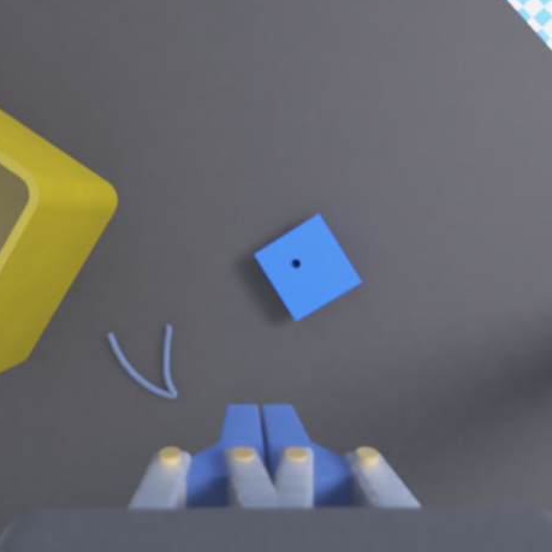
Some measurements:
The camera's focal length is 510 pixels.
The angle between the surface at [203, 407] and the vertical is 90 deg.
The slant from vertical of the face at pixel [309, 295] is 90 deg.
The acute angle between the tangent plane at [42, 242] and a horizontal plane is 90 deg.
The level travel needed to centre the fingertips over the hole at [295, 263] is 23 mm.
